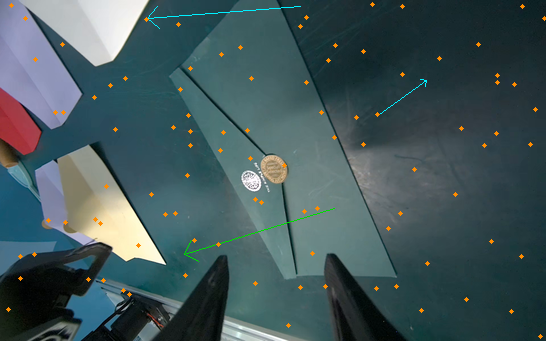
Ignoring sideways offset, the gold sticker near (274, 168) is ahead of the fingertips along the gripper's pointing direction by 79 mm.
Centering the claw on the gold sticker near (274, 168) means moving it 0 mm to the left and 10 mm up.
